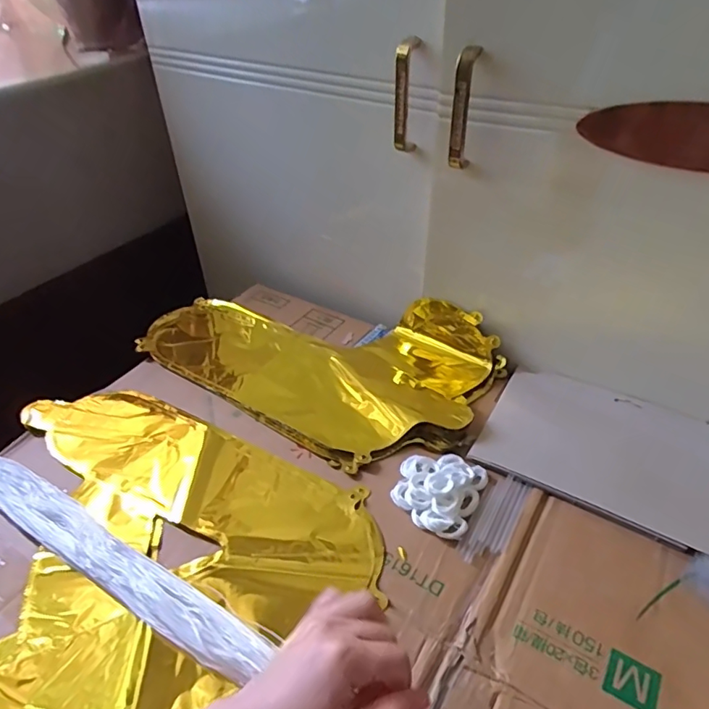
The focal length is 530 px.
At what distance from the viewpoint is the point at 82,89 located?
0.848m

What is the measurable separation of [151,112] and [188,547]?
855 millimetres

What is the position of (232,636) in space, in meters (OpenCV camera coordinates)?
(-0.089, 0.207, 0.378)

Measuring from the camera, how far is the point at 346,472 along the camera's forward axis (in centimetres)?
51.5

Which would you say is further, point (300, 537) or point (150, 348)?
point (150, 348)

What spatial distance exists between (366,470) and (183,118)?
2.097 feet

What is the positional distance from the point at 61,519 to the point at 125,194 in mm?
758

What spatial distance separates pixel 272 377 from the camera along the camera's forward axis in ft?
2.052

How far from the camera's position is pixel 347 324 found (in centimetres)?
72.3

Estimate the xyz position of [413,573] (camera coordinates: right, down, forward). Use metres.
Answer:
(0.049, 0.181, 0.435)

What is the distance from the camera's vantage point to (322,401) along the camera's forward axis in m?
0.583

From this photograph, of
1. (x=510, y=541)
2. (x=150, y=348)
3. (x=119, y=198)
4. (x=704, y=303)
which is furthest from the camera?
(x=119, y=198)

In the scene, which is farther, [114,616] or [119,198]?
[119,198]

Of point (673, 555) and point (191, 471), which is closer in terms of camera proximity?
point (673, 555)

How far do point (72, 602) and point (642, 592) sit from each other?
1.500 feet

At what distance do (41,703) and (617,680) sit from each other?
40.9 cm

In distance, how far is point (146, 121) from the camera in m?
0.993

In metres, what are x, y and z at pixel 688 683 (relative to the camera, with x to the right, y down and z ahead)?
(0.232, 0.230, 0.371)

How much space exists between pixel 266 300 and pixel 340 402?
24.8 centimetres

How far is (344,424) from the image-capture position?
0.557 metres

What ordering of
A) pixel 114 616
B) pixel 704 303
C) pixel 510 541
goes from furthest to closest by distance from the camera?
pixel 704 303
pixel 510 541
pixel 114 616

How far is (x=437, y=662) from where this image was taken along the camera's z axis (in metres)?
0.381

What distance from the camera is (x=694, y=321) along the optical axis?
564mm
